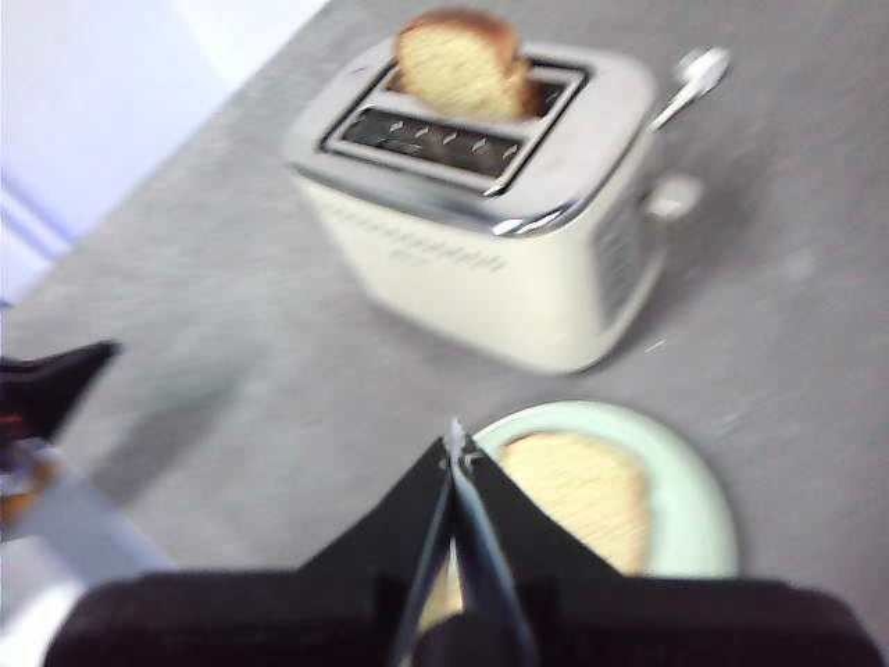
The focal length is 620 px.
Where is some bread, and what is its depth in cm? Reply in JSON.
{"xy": [461, 63], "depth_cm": 41.8}
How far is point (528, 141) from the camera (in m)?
0.38
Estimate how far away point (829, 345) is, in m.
0.44
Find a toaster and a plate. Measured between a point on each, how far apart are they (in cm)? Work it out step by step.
Toaster: at (504, 235), depth ≈ 35.8 cm
Plate: at (692, 527), depth ≈ 39.7 cm
Offset in the image plane ≈ 21.6 cm
Depth offset = 39.7 - 35.8 = 3.9 cm
Straight-line distance = √(offset in the image plane² + depth offset²) = √(21.6² + 3.9²) = 21.9 cm
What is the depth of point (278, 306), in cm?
63.7
